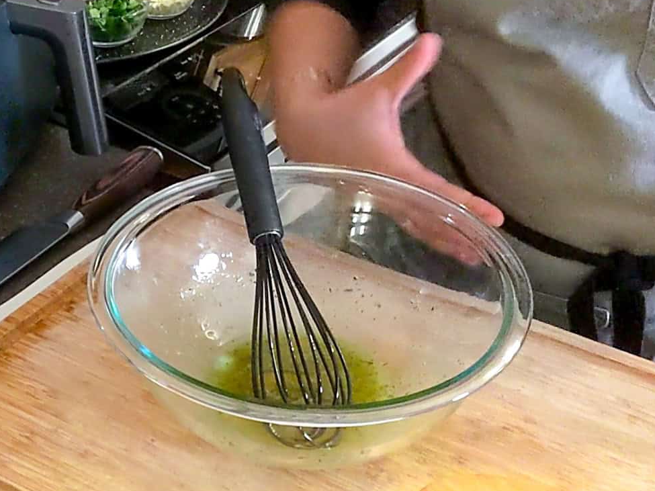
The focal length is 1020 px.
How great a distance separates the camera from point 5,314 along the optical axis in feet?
2.03

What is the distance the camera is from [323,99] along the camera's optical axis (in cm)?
69

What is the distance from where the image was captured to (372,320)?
606 millimetres

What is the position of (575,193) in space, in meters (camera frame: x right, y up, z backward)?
(0.17, 0.04, -0.71)

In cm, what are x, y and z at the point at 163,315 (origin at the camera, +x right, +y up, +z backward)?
(-9, -4, -58)

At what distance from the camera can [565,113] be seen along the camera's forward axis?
69 centimetres

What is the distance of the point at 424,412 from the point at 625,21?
326mm

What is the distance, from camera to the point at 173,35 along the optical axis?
0.97 meters

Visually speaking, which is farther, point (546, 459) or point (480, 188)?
point (480, 188)

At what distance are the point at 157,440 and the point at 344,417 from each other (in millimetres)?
126

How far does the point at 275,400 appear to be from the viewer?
50 cm

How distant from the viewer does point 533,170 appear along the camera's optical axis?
71 cm

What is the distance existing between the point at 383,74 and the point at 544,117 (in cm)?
12

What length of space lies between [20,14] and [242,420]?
30 cm

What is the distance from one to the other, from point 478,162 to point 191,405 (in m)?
0.34

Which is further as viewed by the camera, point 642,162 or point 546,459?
point 642,162

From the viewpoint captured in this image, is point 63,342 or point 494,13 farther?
point 494,13

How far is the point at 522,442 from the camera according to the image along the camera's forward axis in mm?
548

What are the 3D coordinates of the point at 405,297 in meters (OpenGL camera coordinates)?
(0.05, -0.03, -0.62)

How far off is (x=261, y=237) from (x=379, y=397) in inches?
4.6

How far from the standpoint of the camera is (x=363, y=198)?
638mm
